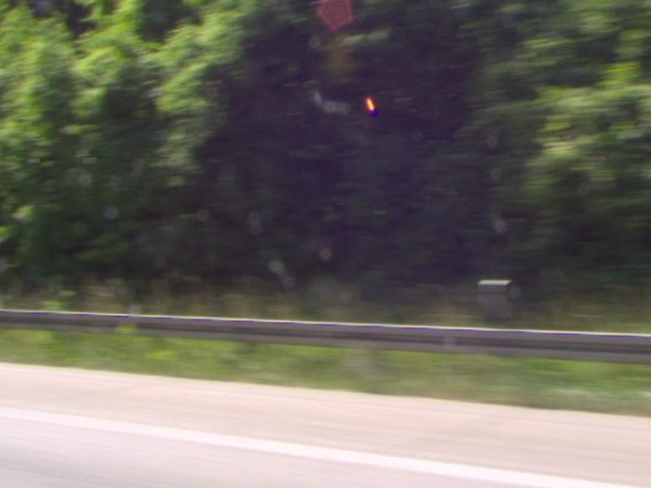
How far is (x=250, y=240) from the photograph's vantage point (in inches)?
711

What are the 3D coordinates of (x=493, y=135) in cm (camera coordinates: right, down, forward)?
(280, -173, 1514)

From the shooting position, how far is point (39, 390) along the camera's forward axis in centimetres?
1185

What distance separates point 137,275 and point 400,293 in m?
5.68

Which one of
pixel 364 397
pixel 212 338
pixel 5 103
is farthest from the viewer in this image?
pixel 5 103

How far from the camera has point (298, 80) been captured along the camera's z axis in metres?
17.4

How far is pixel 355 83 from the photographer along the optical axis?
59.7 ft

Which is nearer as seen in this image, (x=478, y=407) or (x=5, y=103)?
(x=478, y=407)

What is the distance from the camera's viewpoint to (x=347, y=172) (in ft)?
54.7

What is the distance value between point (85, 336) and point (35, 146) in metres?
7.34

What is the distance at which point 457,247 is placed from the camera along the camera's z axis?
15701 millimetres

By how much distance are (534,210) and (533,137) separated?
1192mm

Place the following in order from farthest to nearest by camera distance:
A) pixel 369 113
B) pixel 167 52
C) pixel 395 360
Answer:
pixel 167 52
pixel 369 113
pixel 395 360

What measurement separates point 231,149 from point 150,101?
2.33 meters

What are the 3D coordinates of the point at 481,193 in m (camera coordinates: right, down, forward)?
(2.65, -0.83, 15.47)

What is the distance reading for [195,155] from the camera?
725 inches

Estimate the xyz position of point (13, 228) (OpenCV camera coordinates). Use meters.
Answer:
(-6.86, -0.31, 21.39)

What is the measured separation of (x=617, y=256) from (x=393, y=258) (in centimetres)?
422

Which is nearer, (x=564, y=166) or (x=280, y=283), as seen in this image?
(x=564, y=166)

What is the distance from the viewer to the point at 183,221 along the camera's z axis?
17.9 metres

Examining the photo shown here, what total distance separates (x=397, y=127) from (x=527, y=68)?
286cm

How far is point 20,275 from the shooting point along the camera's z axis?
22302 millimetres

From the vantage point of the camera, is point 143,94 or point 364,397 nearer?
point 364,397
